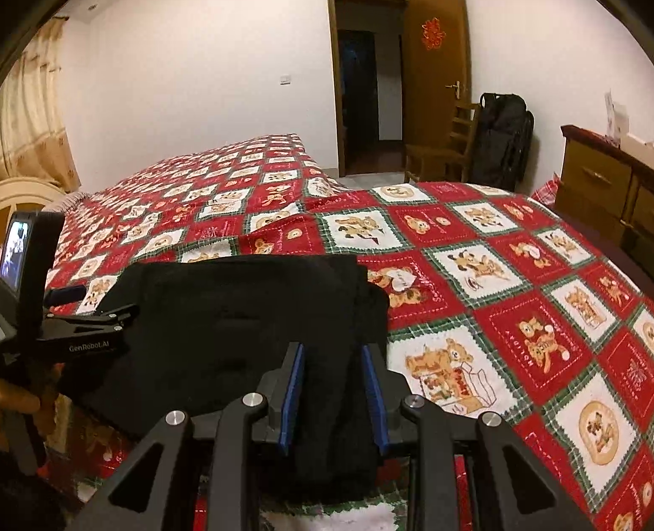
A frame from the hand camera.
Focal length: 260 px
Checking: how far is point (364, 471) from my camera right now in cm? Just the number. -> 8.3
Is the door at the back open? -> yes
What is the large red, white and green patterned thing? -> a bed cover
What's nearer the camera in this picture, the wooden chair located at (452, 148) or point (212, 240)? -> point (212, 240)
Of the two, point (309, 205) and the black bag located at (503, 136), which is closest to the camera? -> point (309, 205)
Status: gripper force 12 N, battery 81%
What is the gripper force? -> 12 N
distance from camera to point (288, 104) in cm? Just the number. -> 199.4
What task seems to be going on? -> folding black clothing
